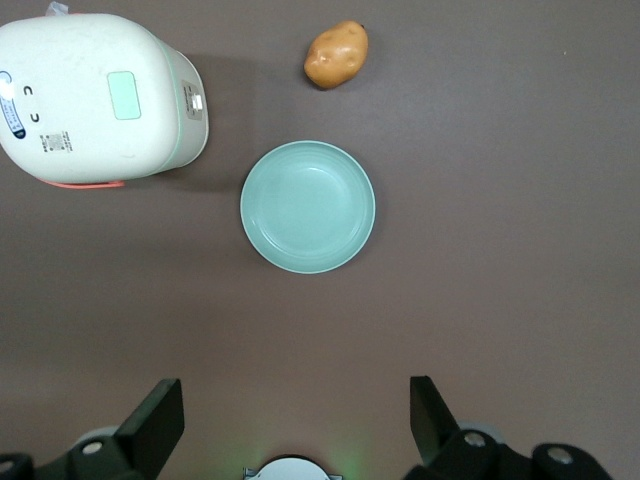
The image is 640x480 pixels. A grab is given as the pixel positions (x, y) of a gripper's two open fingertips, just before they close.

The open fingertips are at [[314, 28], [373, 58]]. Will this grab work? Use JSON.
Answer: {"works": true}

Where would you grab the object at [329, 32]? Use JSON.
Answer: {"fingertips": [[321, 27], [352, 87]]}

